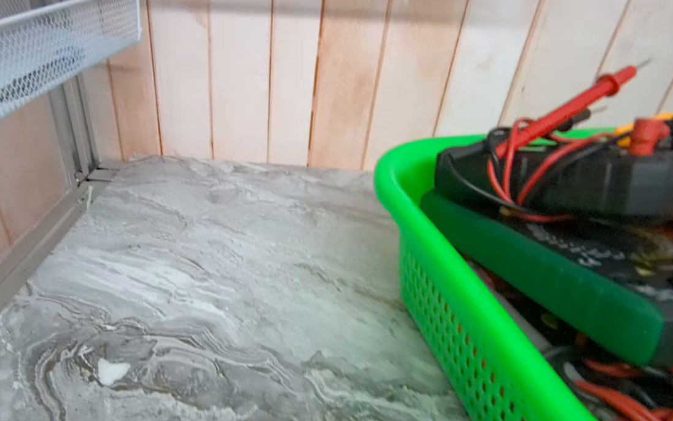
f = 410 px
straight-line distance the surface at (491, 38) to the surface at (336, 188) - 204 millimetres
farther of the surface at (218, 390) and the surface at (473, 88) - the surface at (473, 88)
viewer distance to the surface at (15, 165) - 348 millimetres
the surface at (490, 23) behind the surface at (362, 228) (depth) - 67 millimetres
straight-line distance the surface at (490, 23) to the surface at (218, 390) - 414 millimetres
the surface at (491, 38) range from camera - 467 millimetres
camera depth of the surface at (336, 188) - 453 millimetres
